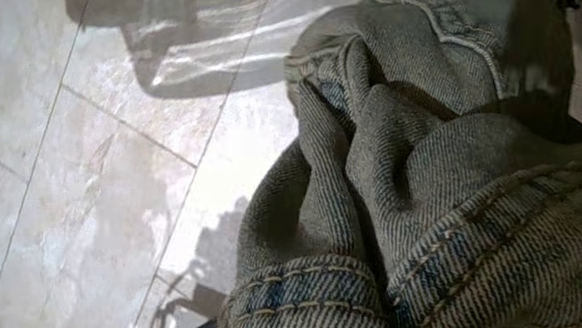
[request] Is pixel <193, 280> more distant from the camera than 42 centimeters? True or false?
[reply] true
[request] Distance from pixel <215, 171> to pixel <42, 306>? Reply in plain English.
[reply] Measured point to point, pixel <42, 306> and pixel <215, 171> are 47.3 centimeters apart.
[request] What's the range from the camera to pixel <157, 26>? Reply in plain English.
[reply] Measured from the camera, pixel <157, 26> is 92.1 centimeters away.
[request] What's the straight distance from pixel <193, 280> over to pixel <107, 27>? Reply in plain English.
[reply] Pixel <107, 27> lies at a distance from pixel <193, 280> of about 45.9 centimeters.
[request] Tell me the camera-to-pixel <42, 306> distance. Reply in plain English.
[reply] The z-distance from the camera to pixel <42, 306> is 103.7 centimeters.
